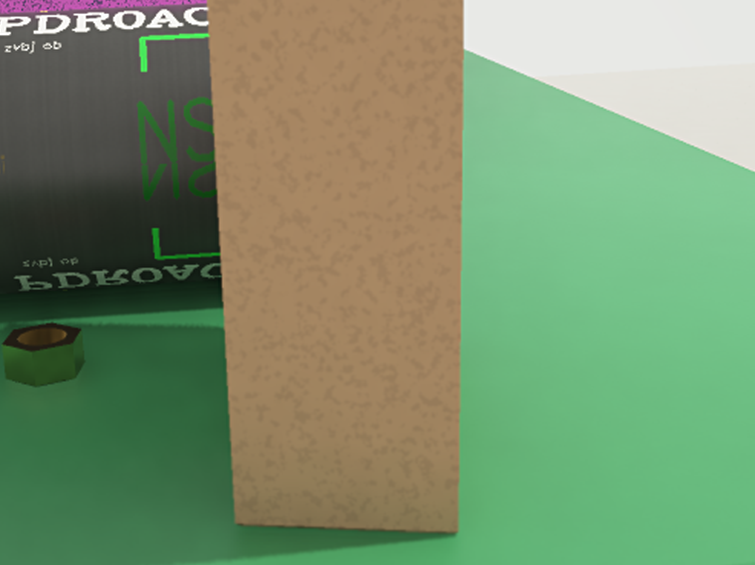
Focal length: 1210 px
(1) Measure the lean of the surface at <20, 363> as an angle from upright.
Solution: 0 deg
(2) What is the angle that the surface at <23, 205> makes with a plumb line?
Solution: 10 deg
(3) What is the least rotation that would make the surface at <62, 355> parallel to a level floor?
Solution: 90 deg
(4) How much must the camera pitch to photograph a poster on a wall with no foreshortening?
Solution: 18 deg
